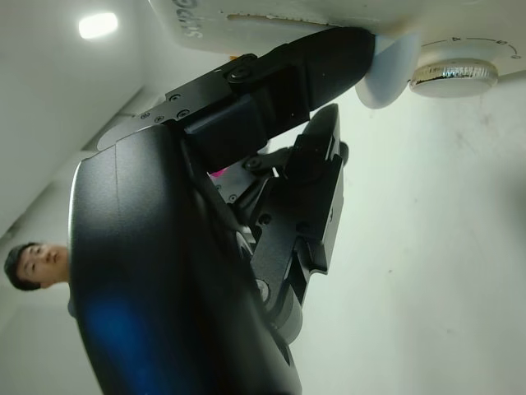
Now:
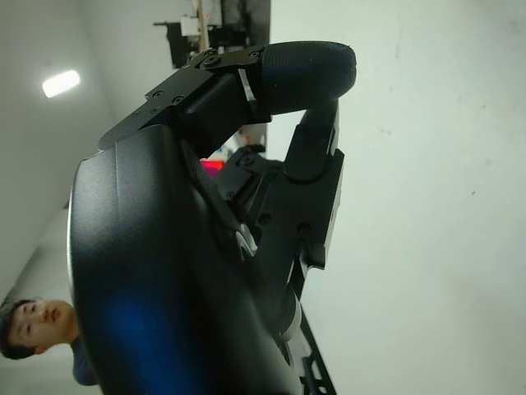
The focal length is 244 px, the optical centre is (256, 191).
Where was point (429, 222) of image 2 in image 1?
[337, 297]
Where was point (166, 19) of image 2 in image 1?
out of view
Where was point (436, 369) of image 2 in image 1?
out of view
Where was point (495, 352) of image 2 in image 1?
out of view
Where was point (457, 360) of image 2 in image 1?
out of view
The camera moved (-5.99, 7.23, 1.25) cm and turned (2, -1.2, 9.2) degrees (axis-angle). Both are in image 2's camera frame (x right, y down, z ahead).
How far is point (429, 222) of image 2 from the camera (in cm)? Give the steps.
Same point in image 1: (337, 297)
Lens distortion: small
With the camera's turn undone = (337, 297) rotated by (-2, 1.2, -9.2) degrees = (361, 293)
Shift in y = 293 − 222 = 71 px
Pixels from centre = 293 − 191 = 102 px
Depth = (focal length × move down − pixels from centre × move ahead) ÷ shift = (244 × 7.23 − 102 × 1.25) ÷ 71 = (1764.12 − 127.5) ÷ 71 = 1636.62 ÷ 71 = 23.1 cm
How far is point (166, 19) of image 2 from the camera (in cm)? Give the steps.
Same point in image 1: out of view, so can't triangulate
Depth by eye ≈ 352.0 cm
